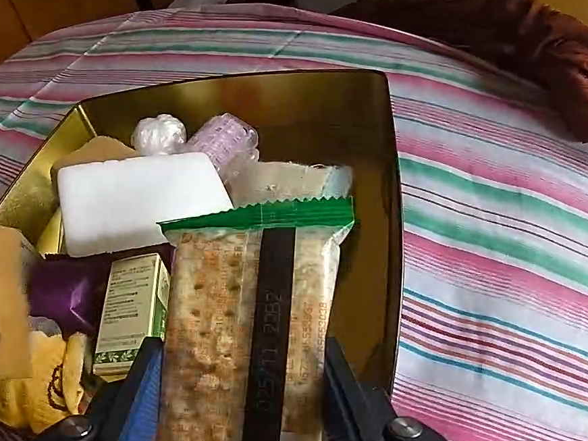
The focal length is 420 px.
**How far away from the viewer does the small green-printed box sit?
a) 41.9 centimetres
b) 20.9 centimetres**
b)

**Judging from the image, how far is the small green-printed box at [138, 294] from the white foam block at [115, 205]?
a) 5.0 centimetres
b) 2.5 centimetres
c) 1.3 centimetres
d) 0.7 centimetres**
a)

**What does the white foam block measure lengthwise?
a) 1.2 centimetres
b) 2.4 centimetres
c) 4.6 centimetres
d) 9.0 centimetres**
d)

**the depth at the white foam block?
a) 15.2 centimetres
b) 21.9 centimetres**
b)

